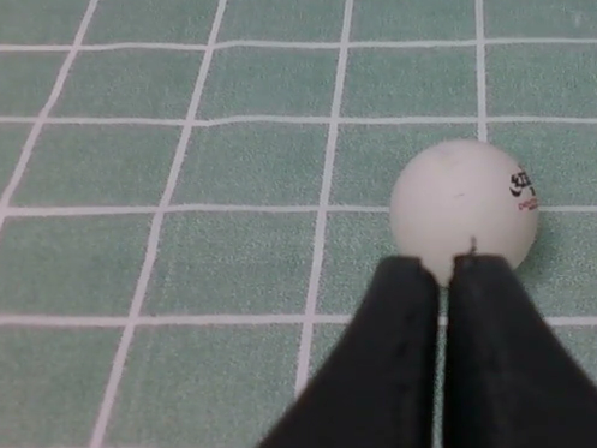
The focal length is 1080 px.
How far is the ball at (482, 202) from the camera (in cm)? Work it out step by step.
Real size ≈ 3.8 cm
Edges: (391, 228), (534, 188)
Size in the image = √((534 − 391)² + (228 − 188)²) = 148 px
Distance from the camera = focal length × real size ÷ size in the image = 1080 × 3.8 ÷ 148 = 27.7 cm
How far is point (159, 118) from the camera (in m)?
0.34
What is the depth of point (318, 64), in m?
0.36
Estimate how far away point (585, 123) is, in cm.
33.0
